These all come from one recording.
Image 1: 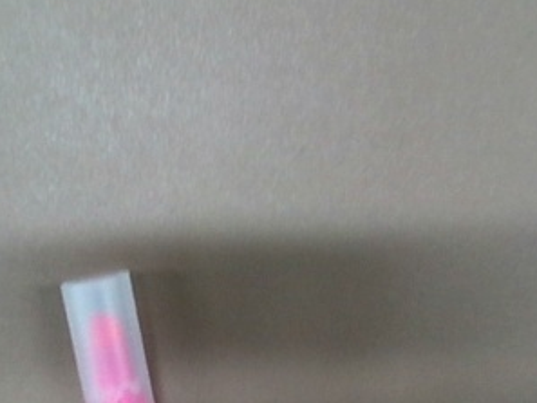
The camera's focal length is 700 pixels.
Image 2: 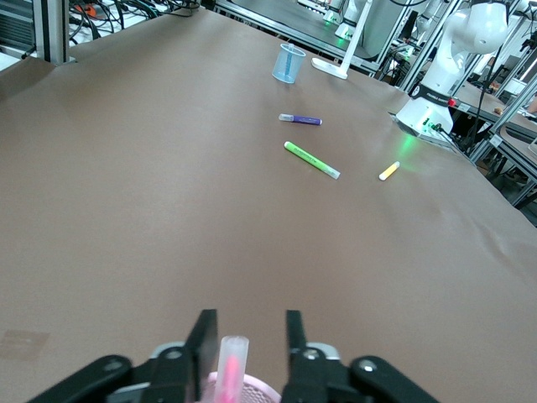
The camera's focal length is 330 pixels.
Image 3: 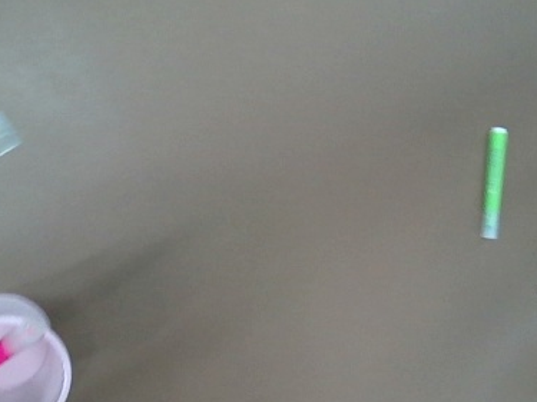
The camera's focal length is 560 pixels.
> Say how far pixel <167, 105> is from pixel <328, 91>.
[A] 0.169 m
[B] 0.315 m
[A]
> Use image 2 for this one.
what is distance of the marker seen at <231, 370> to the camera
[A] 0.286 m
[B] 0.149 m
[B]
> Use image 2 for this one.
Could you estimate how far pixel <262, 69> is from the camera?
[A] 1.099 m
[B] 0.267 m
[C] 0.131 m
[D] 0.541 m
[A]
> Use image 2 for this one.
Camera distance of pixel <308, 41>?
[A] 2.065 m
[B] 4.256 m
[A]
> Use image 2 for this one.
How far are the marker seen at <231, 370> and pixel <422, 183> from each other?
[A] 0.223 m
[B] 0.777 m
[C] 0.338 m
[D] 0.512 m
[B]
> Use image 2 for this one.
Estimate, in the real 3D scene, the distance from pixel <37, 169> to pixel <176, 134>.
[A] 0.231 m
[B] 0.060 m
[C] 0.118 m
[A]
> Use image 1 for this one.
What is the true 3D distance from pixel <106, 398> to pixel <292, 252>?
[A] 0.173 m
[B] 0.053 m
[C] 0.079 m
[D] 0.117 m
[B]
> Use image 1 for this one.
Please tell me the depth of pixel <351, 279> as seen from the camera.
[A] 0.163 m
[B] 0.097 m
[A]
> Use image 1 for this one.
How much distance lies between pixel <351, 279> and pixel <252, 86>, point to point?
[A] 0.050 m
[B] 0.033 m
[A]
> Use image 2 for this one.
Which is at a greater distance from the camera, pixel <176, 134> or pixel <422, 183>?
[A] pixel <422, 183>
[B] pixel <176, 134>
[A]
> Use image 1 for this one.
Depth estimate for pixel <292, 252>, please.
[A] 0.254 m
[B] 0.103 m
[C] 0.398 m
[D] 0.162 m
[D]
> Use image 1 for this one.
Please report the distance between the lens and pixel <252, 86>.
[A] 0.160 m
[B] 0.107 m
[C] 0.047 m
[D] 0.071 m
[A]
